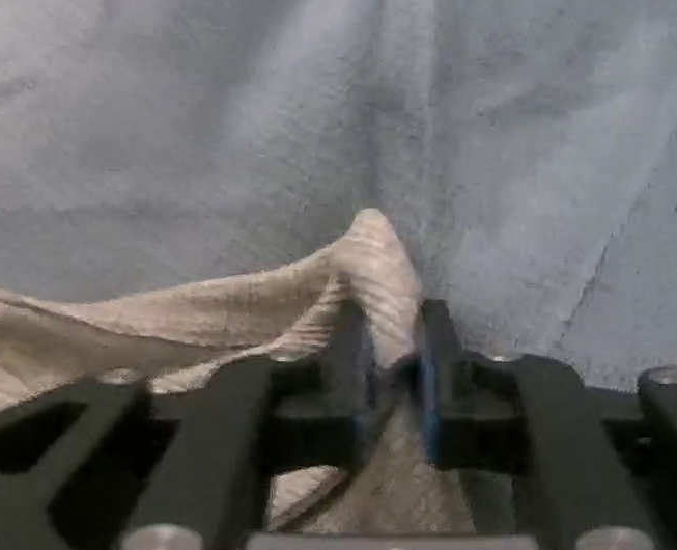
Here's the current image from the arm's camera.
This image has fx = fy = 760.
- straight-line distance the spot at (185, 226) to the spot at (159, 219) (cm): 0.8
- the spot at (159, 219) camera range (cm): 18.2
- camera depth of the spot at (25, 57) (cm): 21.5
